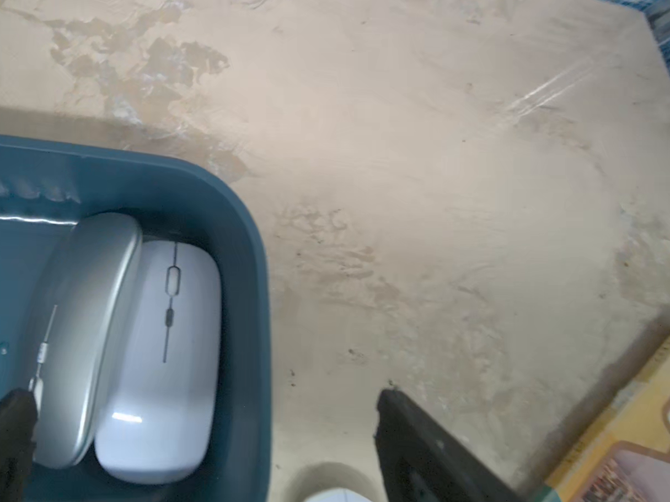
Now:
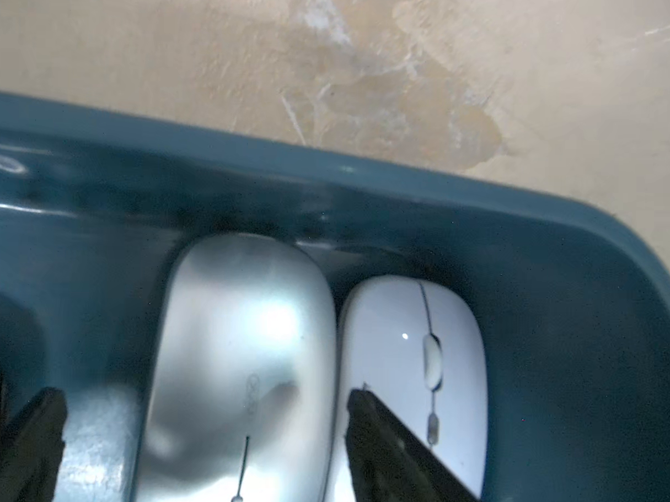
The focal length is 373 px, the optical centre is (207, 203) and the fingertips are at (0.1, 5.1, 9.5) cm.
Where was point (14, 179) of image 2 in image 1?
out of view
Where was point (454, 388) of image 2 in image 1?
[188, 295]
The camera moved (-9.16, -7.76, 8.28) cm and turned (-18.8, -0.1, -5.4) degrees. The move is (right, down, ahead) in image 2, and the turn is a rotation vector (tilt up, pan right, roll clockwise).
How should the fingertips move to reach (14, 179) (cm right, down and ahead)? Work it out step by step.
Match in image 1: out of view, so can't triangulate
Depth ~ 10.9 cm
Right of the camera = (x - centre x) * depth / focal length = (14 - 207) * 10.9 / 373 = -5.6 cm
Down from the camera = (y - centre y) * depth / focal length = (179 - 203) * 10.9 / 373 = -0.7 cm
From the fingertips = (right, down, depth) - fingertips = (-5.6, -0.7, 10.9) - (0.1, 5.1, 9.5) = (-5.7, -5.8, 1.4) cm
Between the fingers? no
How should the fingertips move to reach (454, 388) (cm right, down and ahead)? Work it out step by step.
Match in image 1: (188, 295)
Lens distortion: small
Without the rotation = (188, 295) rotated by (18.8, 0.1, 5.4) degrees = (186, 169)
Shift in x = 186 - 454 = -268 px
Pixels from centre = 186 - 207 = -21 px
Depth = (focal length * move right - pixels from centre * move ahead) / shift = (373 * (-9.16) - (-21) * 8.28) / (-268) = (-3416.68 - (-173.88)) / (-268) = -3242.8 / (-268) = 12.1 cm
Right of the camera ~ 8.0 cm
Down from the camera ~ 5.6 cm
From the fingertips = (right, down, depth) - fingertips = (8.0, 5.6, 12.1) - (0.1, 5.1, 9.5) = (7.9, 0.5, 2.6) cm
Between the fingers? no
